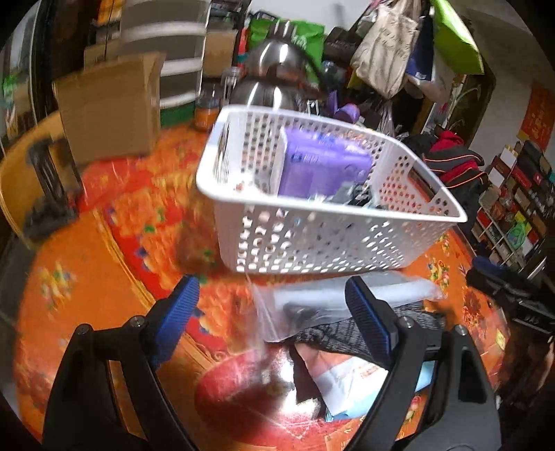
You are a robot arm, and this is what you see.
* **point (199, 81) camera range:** 47.2 cm.
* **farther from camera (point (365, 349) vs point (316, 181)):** Point (316, 181).
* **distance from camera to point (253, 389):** 14.8 cm.
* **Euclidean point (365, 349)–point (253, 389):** 10.6 cm.
